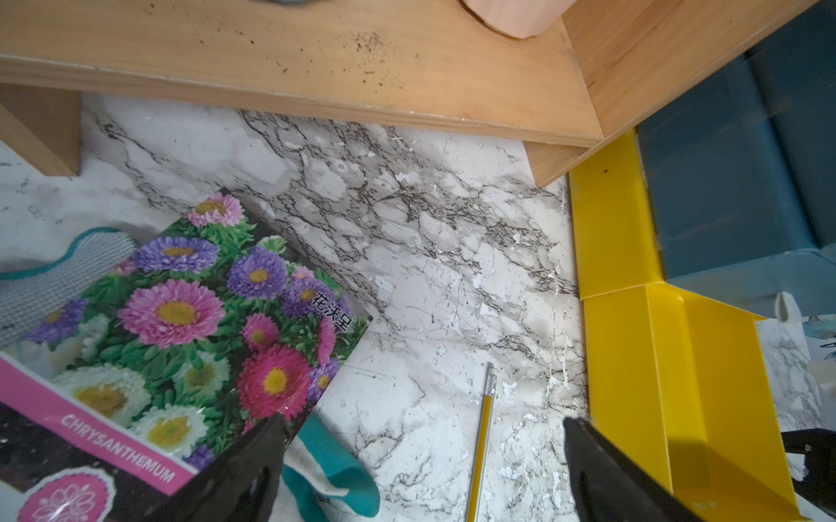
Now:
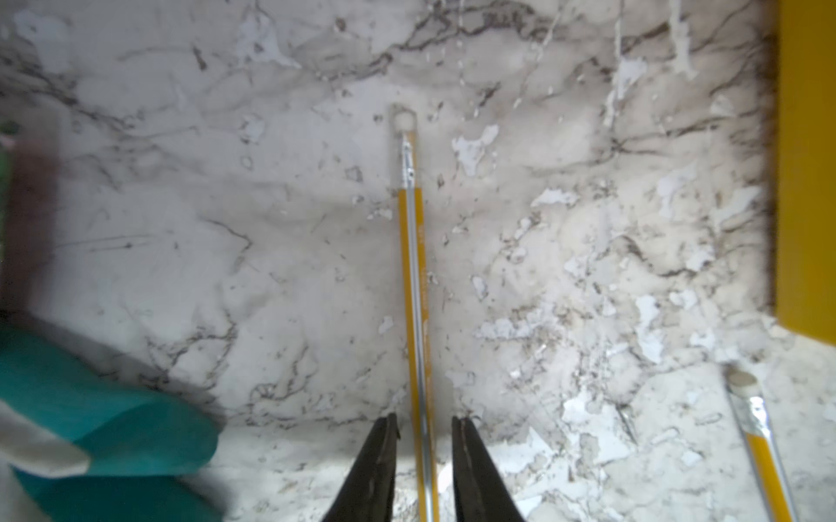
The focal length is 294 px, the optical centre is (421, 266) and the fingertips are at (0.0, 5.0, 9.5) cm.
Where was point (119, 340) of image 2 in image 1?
[344, 424]
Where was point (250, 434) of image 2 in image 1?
[384, 506]
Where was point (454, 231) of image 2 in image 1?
[498, 419]
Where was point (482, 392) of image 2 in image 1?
[496, 506]
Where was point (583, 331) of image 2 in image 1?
[535, 482]
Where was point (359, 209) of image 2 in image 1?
[468, 396]
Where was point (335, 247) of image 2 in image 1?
[455, 409]
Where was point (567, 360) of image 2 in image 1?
[529, 497]
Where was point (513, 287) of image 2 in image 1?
[514, 452]
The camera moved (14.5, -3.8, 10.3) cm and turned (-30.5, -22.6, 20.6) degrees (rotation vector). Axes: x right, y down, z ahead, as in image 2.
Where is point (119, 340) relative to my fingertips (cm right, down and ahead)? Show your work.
Same point in image 1: (344, 424)
Lens distortion: small
With the camera's turn undone = (344, 424) rotated by (30.5, 22.6, -20.6) degrees = (491, 250)
Shift in x = 491 - 119 = 372 px
Pixels from centre = 491 - 421 = 70 px
Depth = (focal length * move right - pixels from centre * move ahead) / shift = (294 * 14.5 - 70 * 10.3) / 372 = (4263 - 721) / 372 = 3542 / 372 = 9.5 cm
Right of the camera: about -9.9 cm
Down from the camera: about 2.3 cm
Offset = (right, down, depth) - fingertips = (-9.9, 2.3, 9.5) - (0.0, 5.0, 9.5) = (-9.9, -2.7, 0.0) cm
Between the fingers? no
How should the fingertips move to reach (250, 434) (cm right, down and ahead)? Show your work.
Same point in image 1: (384, 506)
Lens distortion: small
With the camera's turn undone = (384, 506) rotated by (30.5, 22.6, -20.6) degrees = (546, 299)
Shift in x = 546 - 250 = 296 px
Pixels from centre = 546 - 421 = 125 px
Depth = (focal length * move right - pixels from centre * move ahead) / shift = (294 * 14.5 - 125 * 10.3) / 296 = (4263 - 1287.5) / 296 = 2975.5 / 296 = 10.1 cm
Right of the camera: about -6.0 cm
Down from the camera: about 5.5 cm
Offset = (right, down, depth) - fingertips = (-6.0, 5.5, 10.1) - (0.0, 5.0, 9.5) = (-6.0, 0.5, 0.6) cm
Between the fingers? no
